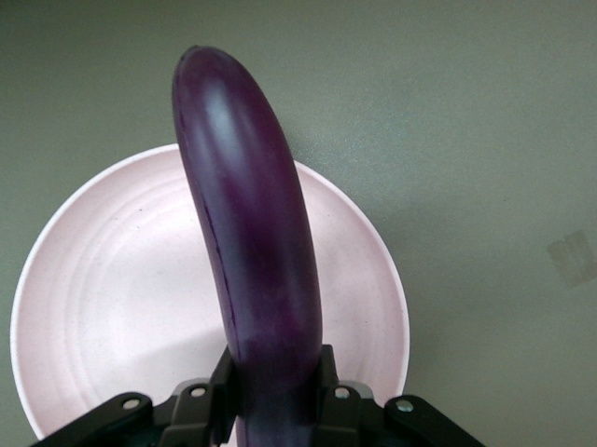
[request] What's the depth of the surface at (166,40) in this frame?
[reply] 0.202 m
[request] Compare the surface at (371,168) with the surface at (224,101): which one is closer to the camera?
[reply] The surface at (224,101)
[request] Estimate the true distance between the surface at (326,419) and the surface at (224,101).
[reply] 0.093 m
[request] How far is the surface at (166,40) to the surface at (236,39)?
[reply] 0.039 m
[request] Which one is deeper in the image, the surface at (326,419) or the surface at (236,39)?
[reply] The surface at (236,39)
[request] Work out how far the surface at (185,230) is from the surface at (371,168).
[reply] 0.109 m
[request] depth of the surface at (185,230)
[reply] 0.198 m
